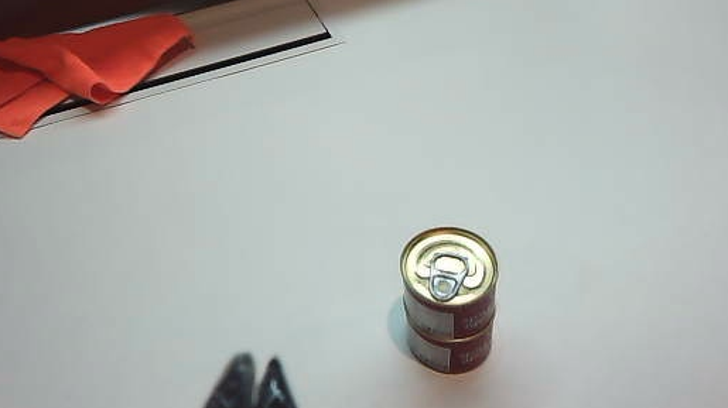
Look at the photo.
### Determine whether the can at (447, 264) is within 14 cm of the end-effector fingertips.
no

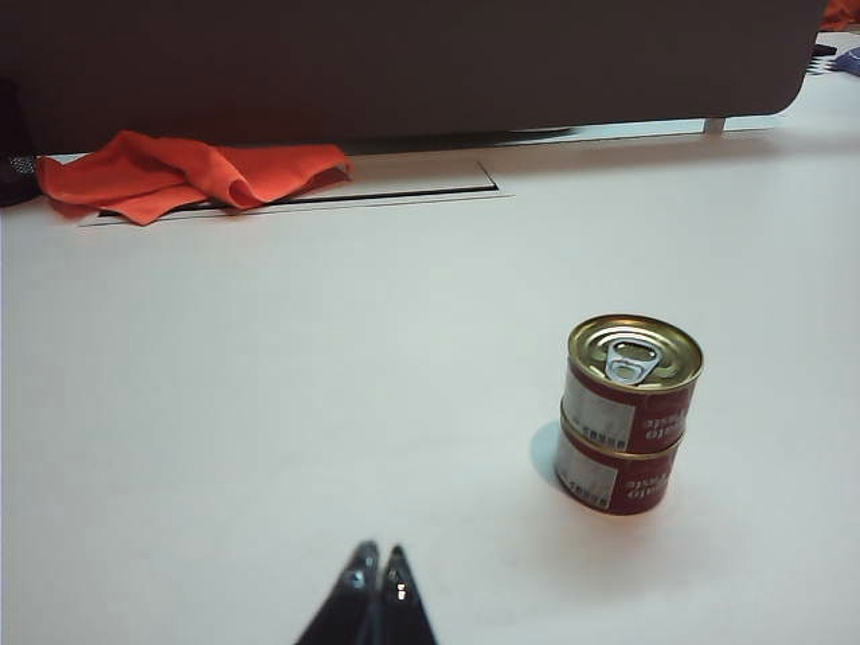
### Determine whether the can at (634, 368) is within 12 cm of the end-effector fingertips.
no

